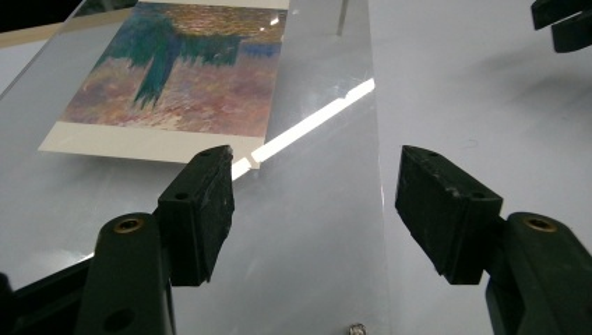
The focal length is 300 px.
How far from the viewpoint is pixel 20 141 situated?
211 millimetres

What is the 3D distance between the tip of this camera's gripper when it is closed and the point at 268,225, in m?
0.069

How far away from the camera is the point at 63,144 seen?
17.2cm

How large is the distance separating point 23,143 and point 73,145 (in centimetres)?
7.5

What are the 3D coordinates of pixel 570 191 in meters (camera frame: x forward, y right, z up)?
(0.197, 0.179, -0.016)

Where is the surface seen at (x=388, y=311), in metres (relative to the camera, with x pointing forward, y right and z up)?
(0.142, 0.044, -0.068)

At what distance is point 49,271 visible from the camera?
0.490ft

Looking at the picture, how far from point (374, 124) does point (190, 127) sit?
5.39 inches

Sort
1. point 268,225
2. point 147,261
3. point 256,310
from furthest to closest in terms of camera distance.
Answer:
1. point 268,225
2. point 256,310
3. point 147,261

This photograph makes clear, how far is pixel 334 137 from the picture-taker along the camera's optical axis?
225 millimetres

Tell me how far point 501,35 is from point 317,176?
331 mm

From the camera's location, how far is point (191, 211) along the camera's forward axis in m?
0.072

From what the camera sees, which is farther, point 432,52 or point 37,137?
point 432,52

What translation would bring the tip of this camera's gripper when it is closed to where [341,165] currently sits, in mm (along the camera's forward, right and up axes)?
(93, 21, 9)

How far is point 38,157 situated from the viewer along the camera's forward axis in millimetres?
202

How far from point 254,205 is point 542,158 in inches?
8.17

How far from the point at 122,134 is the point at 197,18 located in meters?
0.120

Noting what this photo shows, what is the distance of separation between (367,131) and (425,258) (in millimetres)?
104

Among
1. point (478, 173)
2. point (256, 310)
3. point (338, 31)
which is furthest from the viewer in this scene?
point (338, 31)

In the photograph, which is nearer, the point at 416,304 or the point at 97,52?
the point at 416,304

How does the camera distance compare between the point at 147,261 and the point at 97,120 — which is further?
the point at 97,120

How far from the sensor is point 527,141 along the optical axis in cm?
22.9

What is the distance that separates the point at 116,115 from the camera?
185mm

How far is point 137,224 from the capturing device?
7.2cm

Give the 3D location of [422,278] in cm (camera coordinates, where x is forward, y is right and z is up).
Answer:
(15.4, 6.4, -5.6)

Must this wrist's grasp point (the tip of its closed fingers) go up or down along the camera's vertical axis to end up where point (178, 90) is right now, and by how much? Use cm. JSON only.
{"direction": "up", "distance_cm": 5.8}

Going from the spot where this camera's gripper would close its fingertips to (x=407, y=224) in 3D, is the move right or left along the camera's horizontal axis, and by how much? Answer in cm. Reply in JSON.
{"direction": "right", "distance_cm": 2.7}
